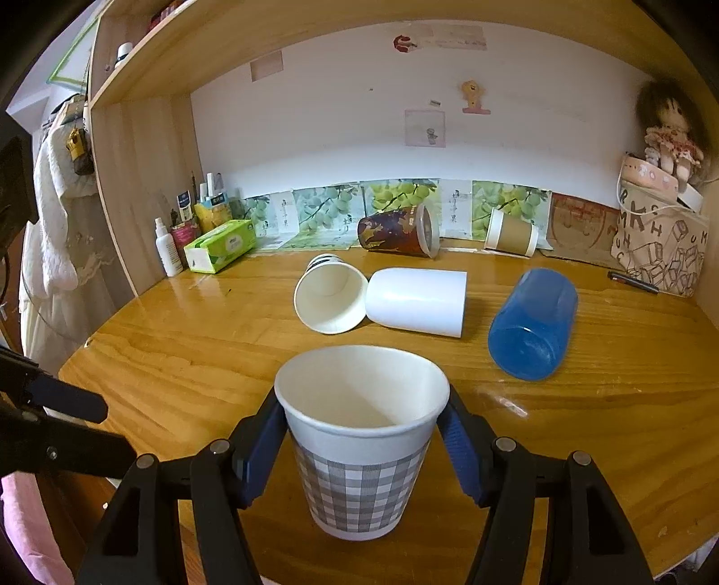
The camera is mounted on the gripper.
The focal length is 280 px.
what is distance of the small brown-sleeved cup seen at (x=512, y=239) to the camera
[cm] Round it. Return JSON.
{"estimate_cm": 36}
I want the depth gap: how far behind the plain white cup seen at (x=418, y=299) is the white bottle seen at (x=166, y=248), in cm? Round it. Return JSON.
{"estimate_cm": 23}
Give the depth of point (x=437, y=543) relative to the camera. [cm] Round it. Return JSON.
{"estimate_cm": 11}
For this image, is the camera closer to the checked paper cup seen at (x=360, y=455) or not, when compared with the dark patterned cup seen at (x=398, y=230)? Return JSON.
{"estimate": true}
Tell me how far into the scene the blue plastic tumbler seen at (x=533, y=324) sits, measured from the camera. [cm] Round it. Return JSON.
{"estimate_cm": 17}
Report the depth value at the wooden table seen at (x=189, y=360). [cm] Round it. Return JSON.
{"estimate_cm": 26}
In this picture, how far from the camera is the green tissue box seen at (x=220, y=245), in cm? Round it. Return JSON.
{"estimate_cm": 44}
What's the z-distance of point (x=150, y=338) from the camera, in cm? Round it. Return JSON.
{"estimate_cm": 30}
